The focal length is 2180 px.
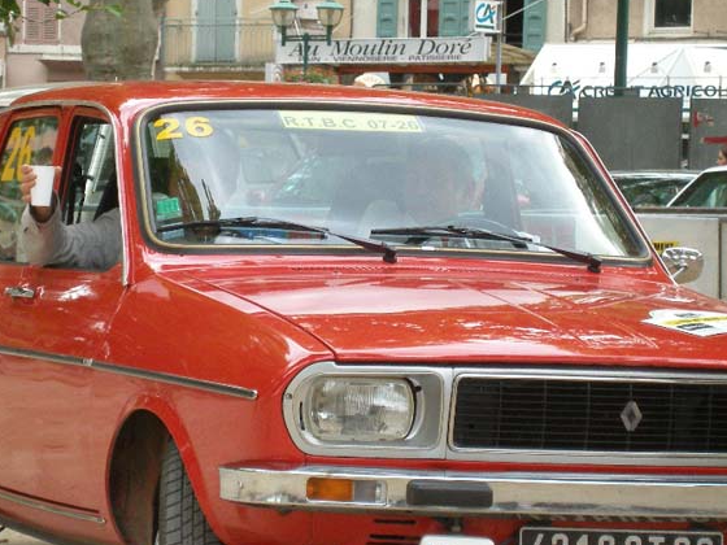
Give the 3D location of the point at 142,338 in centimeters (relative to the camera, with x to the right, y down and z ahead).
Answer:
(-59, 17, 578)

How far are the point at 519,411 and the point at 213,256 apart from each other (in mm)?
1282

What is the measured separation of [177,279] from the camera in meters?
5.91

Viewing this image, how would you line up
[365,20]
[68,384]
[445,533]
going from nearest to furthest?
[445,533]
[68,384]
[365,20]

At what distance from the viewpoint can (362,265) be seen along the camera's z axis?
6.18m

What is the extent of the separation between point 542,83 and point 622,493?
35078mm

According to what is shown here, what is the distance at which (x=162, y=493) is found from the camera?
5.48 m

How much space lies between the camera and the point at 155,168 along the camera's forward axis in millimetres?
6426

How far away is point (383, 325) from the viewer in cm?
527

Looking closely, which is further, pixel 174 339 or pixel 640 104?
pixel 640 104

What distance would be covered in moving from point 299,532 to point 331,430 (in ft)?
0.84

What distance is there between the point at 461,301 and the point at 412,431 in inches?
24.7

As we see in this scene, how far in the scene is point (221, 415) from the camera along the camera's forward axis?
5.21m

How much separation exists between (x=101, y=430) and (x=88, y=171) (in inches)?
48.5

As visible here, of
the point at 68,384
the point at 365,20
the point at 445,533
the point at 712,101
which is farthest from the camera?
the point at 365,20

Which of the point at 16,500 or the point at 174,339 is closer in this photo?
the point at 174,339

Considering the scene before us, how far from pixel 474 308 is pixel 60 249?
1.51 m

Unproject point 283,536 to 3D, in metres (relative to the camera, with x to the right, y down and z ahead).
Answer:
(-0.19, 0.62, 5.13)

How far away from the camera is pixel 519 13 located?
46.1m

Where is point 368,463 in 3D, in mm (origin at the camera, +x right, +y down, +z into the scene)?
(10, 444, 5070)

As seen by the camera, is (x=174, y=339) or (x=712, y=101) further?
(x=712, y=101)

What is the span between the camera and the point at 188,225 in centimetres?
624

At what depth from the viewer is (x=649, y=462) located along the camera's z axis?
17.3ft
